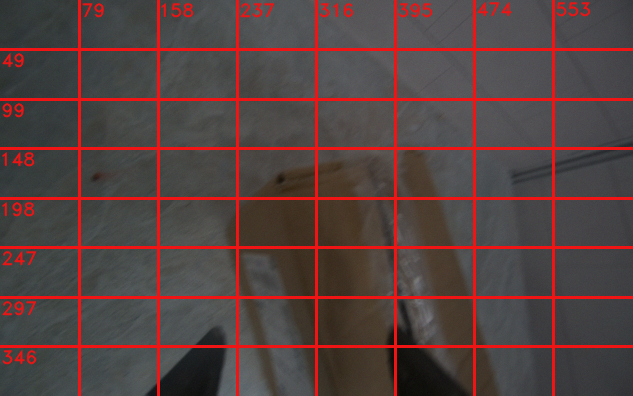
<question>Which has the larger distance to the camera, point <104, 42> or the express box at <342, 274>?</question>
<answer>It would be point <104, 42>.</answer>
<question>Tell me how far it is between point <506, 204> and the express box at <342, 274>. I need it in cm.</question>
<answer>Around 73.1 centimeters, point to point.</answer>
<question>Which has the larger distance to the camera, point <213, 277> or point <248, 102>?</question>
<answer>Point <248, 102>, by depth.</answer>
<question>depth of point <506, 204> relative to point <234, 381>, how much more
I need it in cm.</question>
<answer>38.9 centimeters behind.</answer>
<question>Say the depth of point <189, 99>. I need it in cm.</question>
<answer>Roughly 24.7 centimeters.</answer>
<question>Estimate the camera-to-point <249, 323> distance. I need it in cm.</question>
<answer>About 23.5 centimeters from the camera.</answer>
